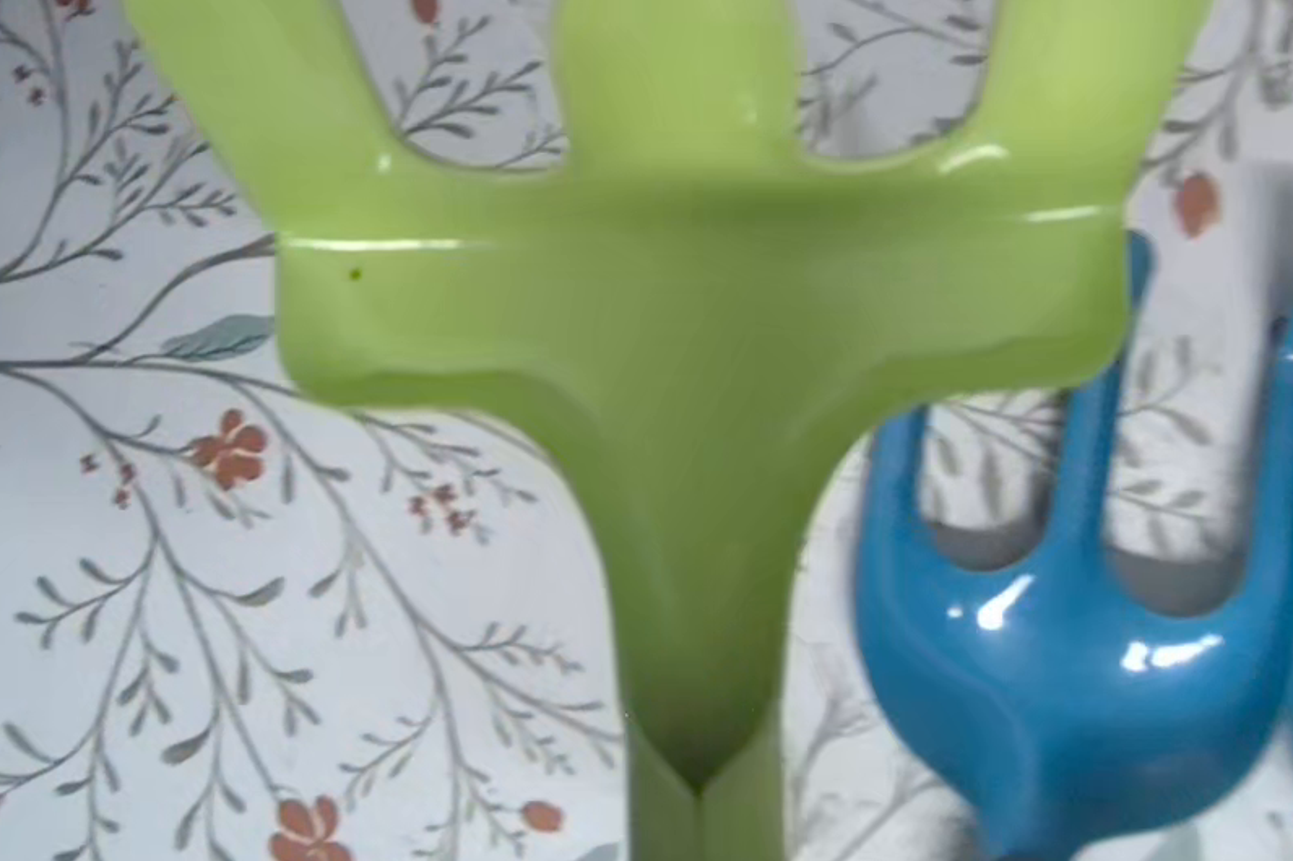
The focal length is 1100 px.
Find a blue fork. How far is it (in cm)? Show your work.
Pixel: (1087, 710)
Opposite edges: (860, 640), (1275, 718)
Size in pixels = √((1275 − 860)² + (718 − 640)²) = 422 px
True size ≈ 6.8 cm
Distance = focal length × true size / size in pixels = 1100 × 6.8 / 422 = 17.7 cm
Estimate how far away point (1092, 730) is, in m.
0.184
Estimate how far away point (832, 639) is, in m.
0.202
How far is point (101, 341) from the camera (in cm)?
23.8
